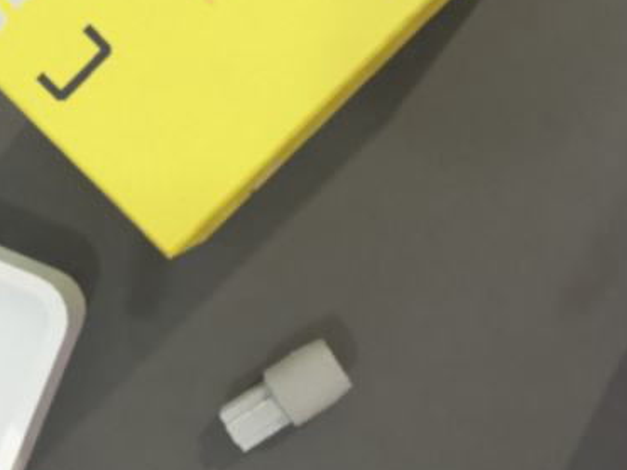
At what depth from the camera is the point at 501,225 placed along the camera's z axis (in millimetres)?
191

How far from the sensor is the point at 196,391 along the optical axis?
186 millimetres

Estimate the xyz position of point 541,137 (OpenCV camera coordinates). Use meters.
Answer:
(0.061, -0.026, 0.191)

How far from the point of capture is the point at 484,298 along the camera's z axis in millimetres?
191

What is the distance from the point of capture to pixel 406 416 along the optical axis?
0.191 metres

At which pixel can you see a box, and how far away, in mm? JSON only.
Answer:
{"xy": [217, 12], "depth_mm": 112}

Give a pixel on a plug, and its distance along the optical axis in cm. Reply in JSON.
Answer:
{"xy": [286, 394], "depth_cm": 17.4}

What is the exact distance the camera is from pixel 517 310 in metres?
0.192

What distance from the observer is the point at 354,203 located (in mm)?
188

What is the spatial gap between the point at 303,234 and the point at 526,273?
61 mm

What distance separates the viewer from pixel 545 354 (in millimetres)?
193

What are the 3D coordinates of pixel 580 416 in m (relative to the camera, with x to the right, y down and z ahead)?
(0.074, 0.050, 0.194)

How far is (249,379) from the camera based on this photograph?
18.7 centimetres
